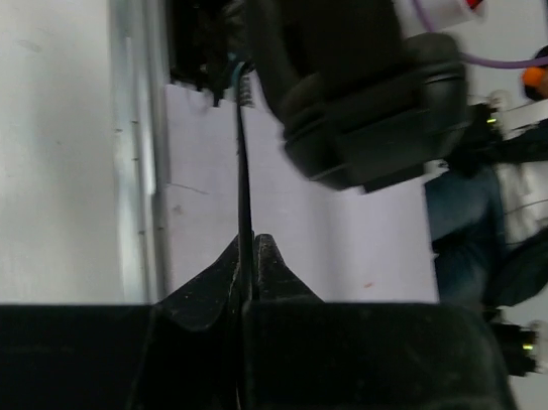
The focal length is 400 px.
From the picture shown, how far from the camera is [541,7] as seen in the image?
5.560 ft

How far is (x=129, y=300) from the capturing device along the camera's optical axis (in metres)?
0.30

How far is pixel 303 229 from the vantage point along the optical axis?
0.47m

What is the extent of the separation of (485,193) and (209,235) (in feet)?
2.96

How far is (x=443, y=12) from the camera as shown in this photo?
2.111 feet

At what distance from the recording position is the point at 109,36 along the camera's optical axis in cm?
30.8

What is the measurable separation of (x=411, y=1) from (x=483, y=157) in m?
0.50

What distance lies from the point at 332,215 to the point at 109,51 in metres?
0.33

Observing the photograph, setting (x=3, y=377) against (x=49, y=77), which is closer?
(x=3, y=377)

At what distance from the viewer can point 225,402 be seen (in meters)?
0.07

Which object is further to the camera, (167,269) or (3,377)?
(167,269)

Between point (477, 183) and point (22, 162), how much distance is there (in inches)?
40.72

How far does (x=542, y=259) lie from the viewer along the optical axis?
1.00m

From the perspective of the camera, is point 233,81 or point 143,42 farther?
point 233,81

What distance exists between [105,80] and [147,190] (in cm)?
9.2

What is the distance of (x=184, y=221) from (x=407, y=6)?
55.8 centimetres

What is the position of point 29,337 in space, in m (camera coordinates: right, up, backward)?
(-0.021, -0.011, -0.033)

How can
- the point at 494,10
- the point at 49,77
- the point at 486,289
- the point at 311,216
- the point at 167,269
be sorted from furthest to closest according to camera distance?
the point at 494,10
the point at 486,289
the point at 311,216
the point at 167,269
the point at 49,77

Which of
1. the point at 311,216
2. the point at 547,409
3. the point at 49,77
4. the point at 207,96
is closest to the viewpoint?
the point at 49,77

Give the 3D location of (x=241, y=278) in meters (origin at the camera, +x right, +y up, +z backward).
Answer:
(-0.008, -0.018, -0.098)

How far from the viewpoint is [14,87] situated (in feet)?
0.83

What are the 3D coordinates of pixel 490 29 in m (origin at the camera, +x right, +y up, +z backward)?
(0.789, 0.639, -1.423)

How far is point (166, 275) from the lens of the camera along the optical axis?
321mm
